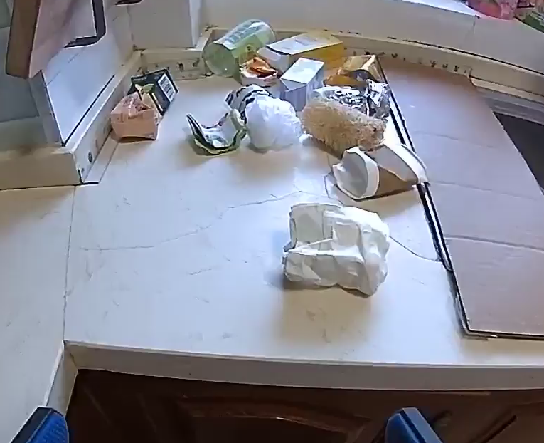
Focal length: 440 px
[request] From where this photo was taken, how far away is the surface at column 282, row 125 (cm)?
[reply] That's 44.9 centimetres.
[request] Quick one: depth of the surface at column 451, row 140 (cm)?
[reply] Somewhere near 50.1 centimetres.
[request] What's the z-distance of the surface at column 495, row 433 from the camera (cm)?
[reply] Depth: 43.6 centimetres.
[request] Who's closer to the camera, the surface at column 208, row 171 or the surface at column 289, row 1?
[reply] The surface at column 208, row 171 is in front.
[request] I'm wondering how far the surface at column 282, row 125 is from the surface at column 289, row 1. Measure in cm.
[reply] My estimate is 32.2 centimetres.
